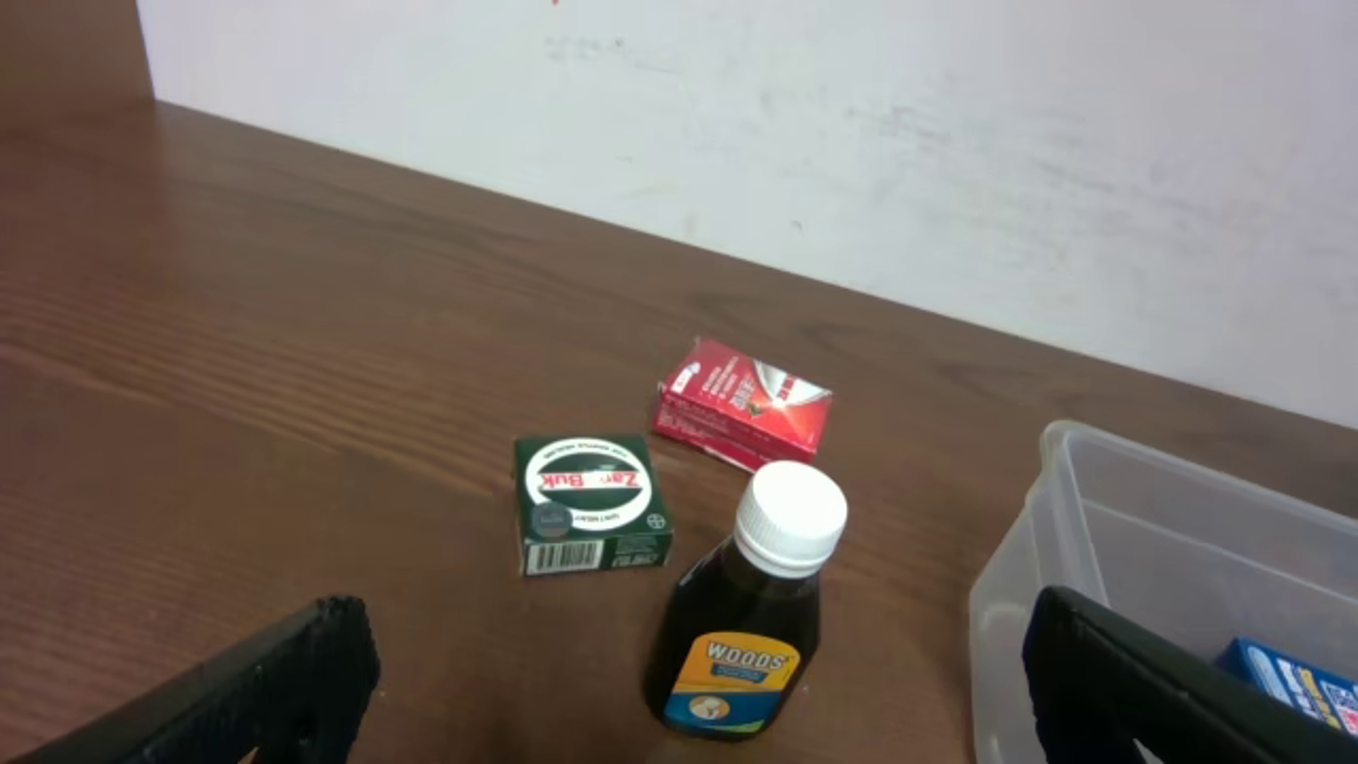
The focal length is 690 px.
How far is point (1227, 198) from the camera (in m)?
0.509
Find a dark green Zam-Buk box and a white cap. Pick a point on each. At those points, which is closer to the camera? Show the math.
Dark green Zam-Buk box: pixel (597, 527), depth ≈ 28.6 cm
White cap: pixel (794, 508), depth ≈ 19.5 cm
Comparison: 19.5 < 28.6
Answer: white cap
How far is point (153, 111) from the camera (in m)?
0.590
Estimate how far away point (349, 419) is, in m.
0.341
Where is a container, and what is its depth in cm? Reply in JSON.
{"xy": [1180, 529], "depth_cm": 29.9}
